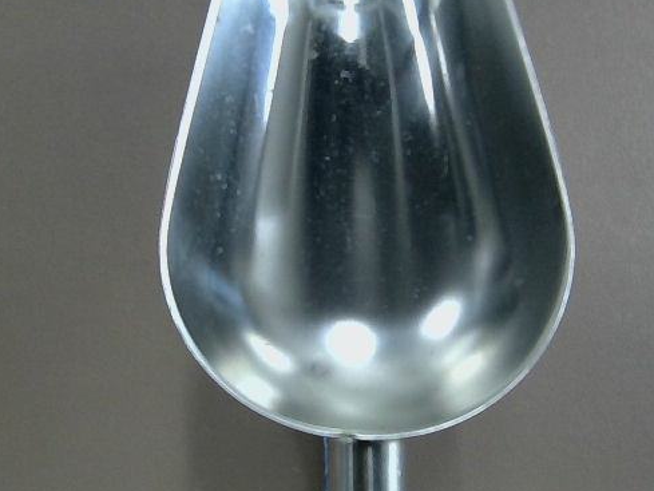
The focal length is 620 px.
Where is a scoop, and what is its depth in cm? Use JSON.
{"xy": [368, 248], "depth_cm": 15.4}
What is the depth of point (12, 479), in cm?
22.7
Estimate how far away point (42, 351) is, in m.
0.23
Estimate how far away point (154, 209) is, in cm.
23.0
